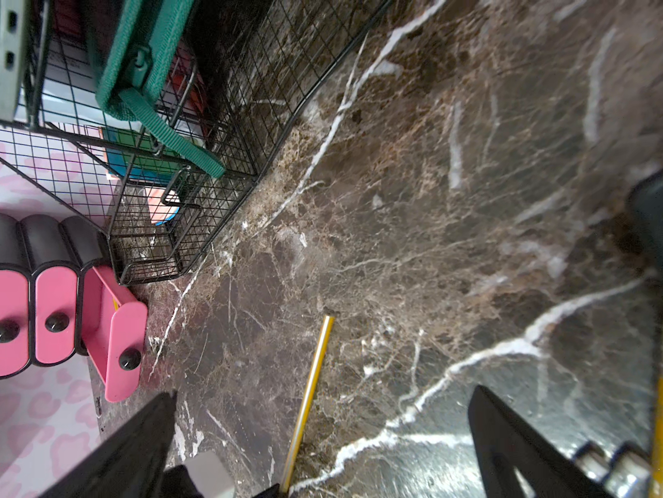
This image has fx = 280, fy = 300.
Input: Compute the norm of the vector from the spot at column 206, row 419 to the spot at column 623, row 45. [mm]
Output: 429 mm
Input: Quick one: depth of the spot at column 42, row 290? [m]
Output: 0.396 m
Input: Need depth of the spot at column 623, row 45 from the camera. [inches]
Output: 4.8 in
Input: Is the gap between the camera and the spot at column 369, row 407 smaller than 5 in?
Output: no
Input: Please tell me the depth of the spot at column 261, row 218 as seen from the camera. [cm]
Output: 25.3 cm
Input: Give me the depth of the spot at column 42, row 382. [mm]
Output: 629 mm
